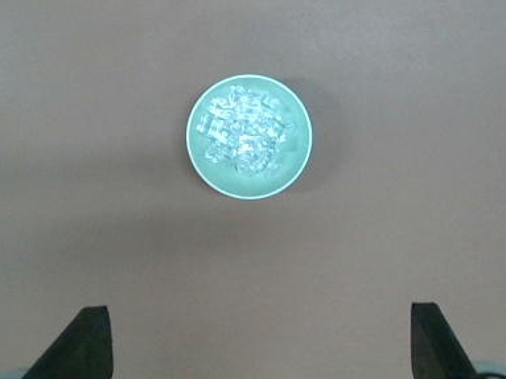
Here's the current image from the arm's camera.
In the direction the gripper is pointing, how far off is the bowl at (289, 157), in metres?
0.417

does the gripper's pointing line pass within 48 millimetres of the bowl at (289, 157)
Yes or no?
yes

